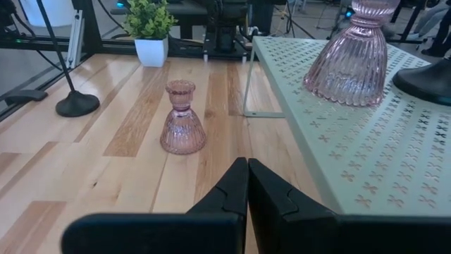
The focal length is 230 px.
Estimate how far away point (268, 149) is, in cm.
34.5
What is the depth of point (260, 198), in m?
0.078
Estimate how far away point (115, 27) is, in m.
0.682
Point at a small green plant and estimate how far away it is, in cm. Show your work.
Pixel: (149, 23)
Opposite edges: (125, 19), (175, 19)
Apparent size = 175 - 125 = 50 px
Real size: about 10.9 cm
Distance from the camera = focal length * real size / apparent size = 230 * 10.9 / 50 = 50.1 cm
